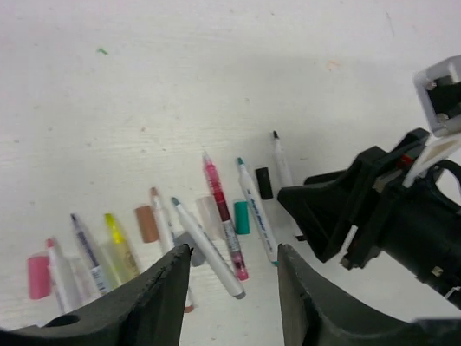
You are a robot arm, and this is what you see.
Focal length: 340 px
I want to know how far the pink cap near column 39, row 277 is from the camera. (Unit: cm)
25.2cm

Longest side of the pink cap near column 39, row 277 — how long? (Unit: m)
0.033m

